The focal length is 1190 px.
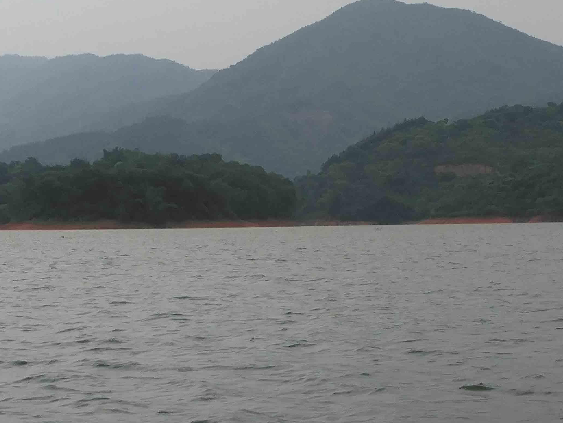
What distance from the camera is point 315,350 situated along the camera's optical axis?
28.0 m

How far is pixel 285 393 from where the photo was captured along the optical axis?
2098 cm

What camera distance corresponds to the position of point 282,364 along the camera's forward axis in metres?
25.5

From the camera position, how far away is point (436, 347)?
27.6 meters

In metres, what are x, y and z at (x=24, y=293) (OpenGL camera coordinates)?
(-11.65, -3.78, -54.93)

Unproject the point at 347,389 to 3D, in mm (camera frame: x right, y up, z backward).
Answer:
(1187, -3194, -21210)

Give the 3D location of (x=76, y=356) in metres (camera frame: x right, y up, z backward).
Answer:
(-4.75, -3.40, -28.03)

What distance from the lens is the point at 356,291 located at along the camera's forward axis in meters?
50.2

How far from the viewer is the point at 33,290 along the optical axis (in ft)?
188

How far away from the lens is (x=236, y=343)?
30.0 m

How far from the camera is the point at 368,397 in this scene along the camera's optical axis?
20094 mm

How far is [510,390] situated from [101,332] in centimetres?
1663

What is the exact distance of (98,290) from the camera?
2206 inches
